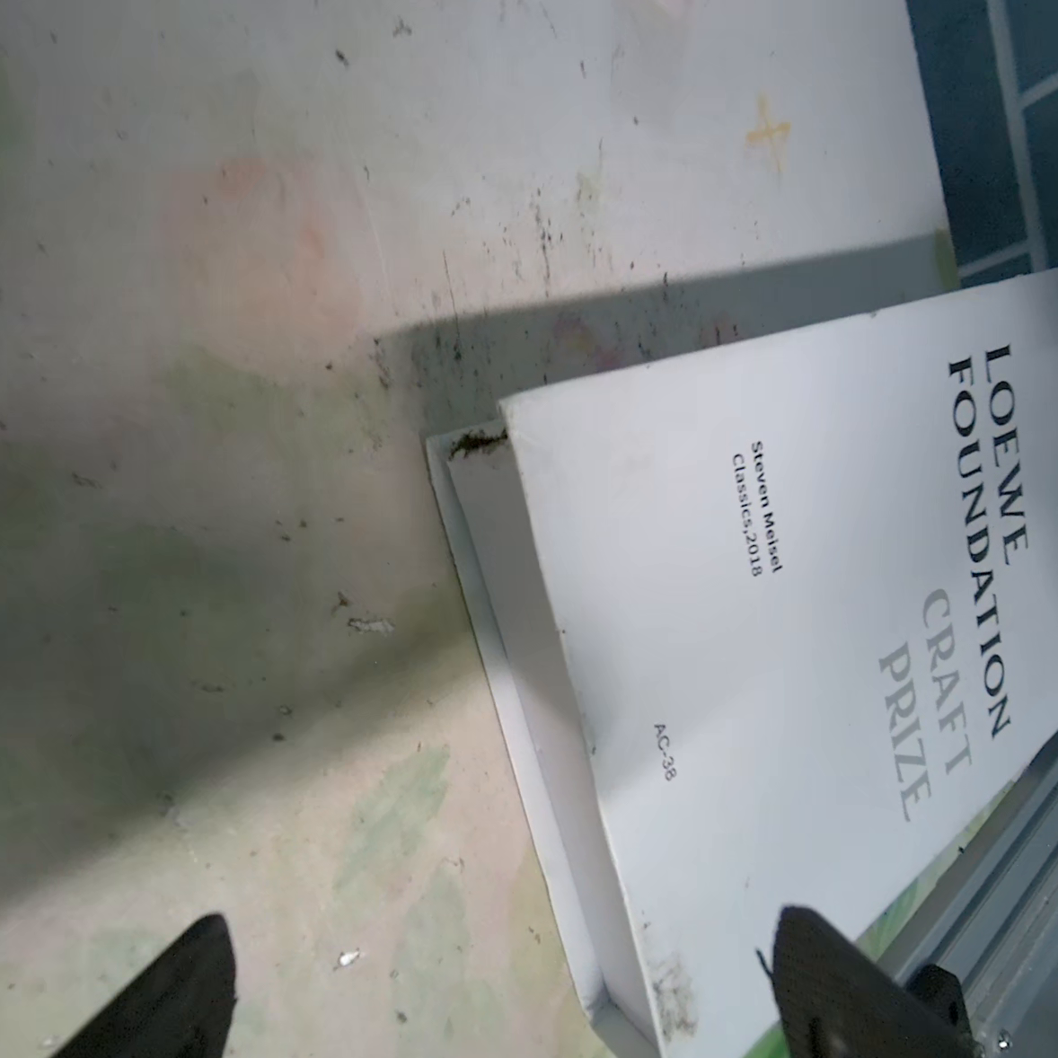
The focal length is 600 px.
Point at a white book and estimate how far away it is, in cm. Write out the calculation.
Location: (772, 536)
Edges: (743, 341), (875, 917)
Apparent span = √((875 - 743)² + (917 - 341)²) = 591 px
Physical span ≈ 17.1 cm
Depth = focal length × physical span / apparent span = 600 × 17.1 / 591 = 17.4 cm
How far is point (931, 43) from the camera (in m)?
0.32
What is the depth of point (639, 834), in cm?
14.4
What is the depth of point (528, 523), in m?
0.13
